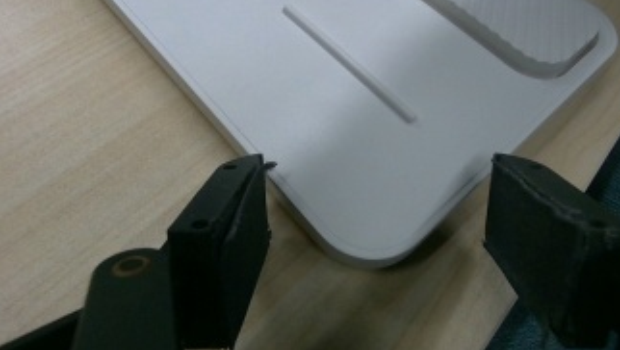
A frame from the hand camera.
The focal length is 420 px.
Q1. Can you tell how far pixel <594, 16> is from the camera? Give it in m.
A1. 0.142 m

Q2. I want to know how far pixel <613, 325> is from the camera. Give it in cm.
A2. 6.2 cm

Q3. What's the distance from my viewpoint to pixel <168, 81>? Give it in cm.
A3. 13.2 cm

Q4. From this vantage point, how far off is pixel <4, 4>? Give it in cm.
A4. 14.4 cm

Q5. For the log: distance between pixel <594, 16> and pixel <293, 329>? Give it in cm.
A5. 14.9 cm

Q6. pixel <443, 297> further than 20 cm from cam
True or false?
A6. False

